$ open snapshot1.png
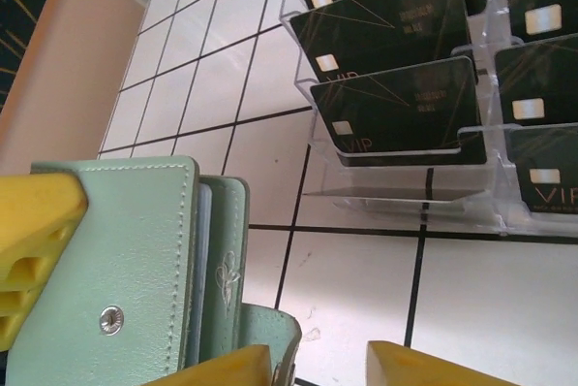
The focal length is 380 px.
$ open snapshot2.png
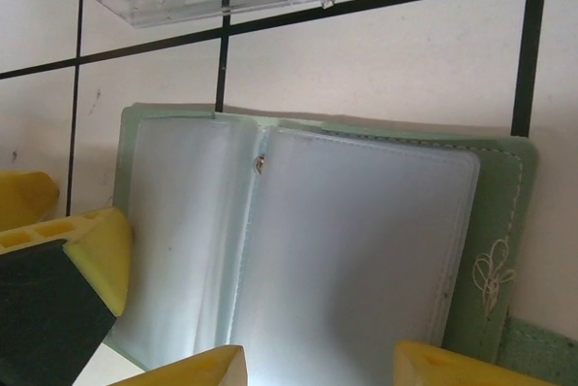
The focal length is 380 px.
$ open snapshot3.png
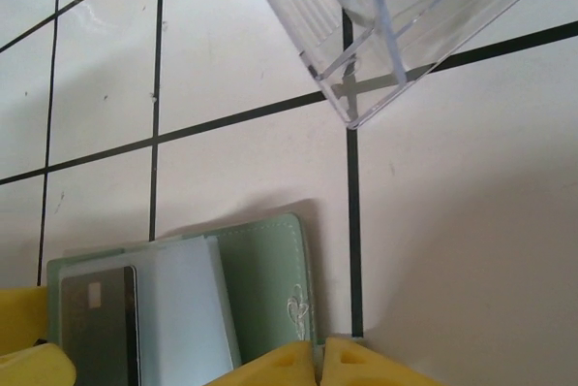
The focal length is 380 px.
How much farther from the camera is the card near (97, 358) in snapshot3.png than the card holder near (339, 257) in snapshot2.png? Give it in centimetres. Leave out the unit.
5.6
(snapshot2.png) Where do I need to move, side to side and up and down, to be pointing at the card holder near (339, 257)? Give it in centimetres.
right by 0.6, then up by 1.5
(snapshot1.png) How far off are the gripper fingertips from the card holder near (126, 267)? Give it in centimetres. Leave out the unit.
6.9
